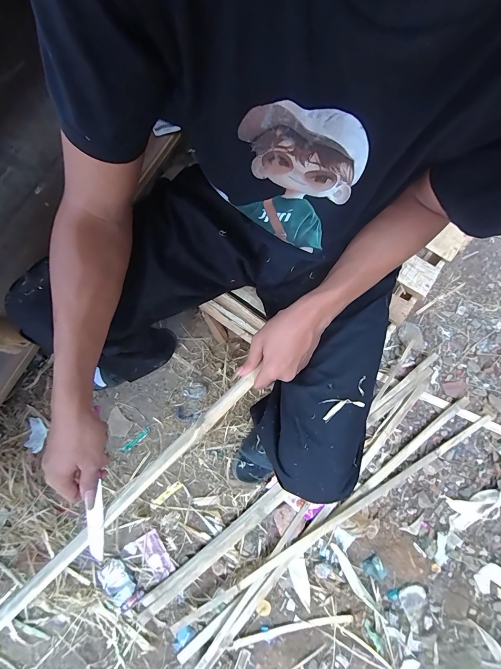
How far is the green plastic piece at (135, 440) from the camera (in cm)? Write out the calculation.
Endpoints: (121, 452), (150, 429)
Physical size: about 10.1 cm
Apparent size = sqrt((150 - 121)^2 + (452 - 429)^2) = 37 px
Focal length: about 290 px
Distance = focal length * physical size / apparent size = 290 * 10.1 / 37 = 79.2 cm
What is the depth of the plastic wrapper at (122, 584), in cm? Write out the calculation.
Endpoints: (105, 561), (134, 604)
Physical size: about 13.1 cm
Apparent size = sqrt((134 - 105)^2 + (604 - 561)^2) = 52 px
Distance = focal length * physical size / apparent size = 290 * 13.1 / 52 = 73.1 cm
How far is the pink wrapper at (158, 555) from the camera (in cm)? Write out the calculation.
Endpoints: (144, 534), (167, 577)
Physical size: about 12.6 cm
Apparent size = sqrt((167 - 144)^2 + (577 - 534)^2) = 49 px
Distance = focal length * physical size / apparent size = 290 * 12.6 / 49 = 74.6 cm
